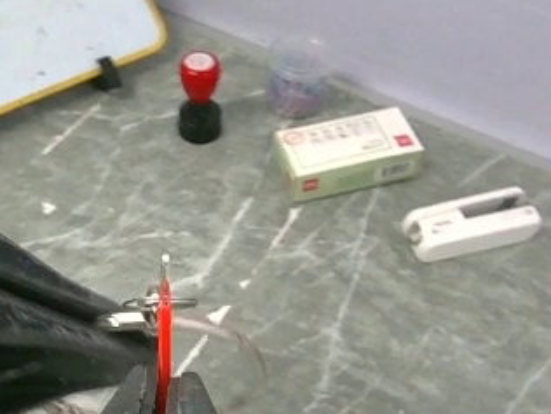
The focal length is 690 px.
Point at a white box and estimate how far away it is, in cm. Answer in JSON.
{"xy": [365, 149], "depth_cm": 56.3}
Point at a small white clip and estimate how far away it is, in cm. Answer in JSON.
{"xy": [492, 219], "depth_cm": 53.3}
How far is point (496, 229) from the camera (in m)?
0.530
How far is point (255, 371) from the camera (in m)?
0.493
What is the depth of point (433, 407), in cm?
47.6
